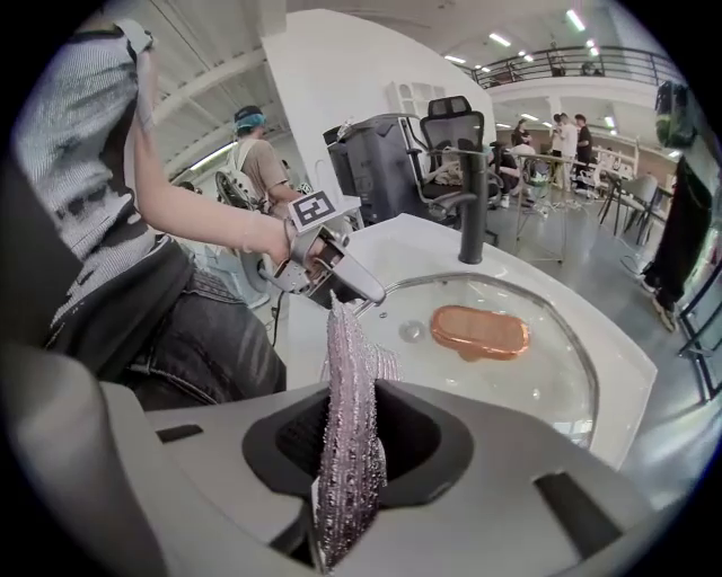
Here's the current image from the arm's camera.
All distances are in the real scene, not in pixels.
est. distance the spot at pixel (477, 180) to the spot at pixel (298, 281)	29.3 cm
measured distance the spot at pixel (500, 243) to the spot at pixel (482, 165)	132.2 cm
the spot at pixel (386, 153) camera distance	107.0 cm
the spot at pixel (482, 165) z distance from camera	17.8 cm
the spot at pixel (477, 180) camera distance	19.3 cm
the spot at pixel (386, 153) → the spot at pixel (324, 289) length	133.1 cm
